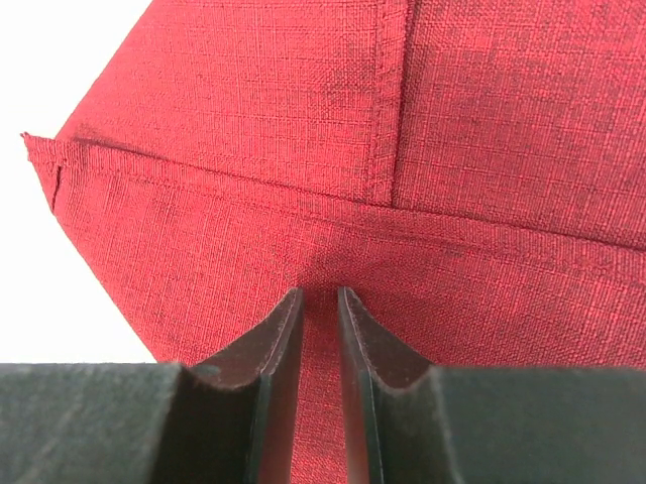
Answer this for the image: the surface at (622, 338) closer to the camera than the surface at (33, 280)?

Yes.

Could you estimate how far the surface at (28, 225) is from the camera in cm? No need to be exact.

Roughly 21 cm.

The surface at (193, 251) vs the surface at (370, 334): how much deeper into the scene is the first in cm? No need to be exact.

Roughly 7 cm.

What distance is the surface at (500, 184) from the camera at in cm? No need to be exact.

Roughly 12 cm.

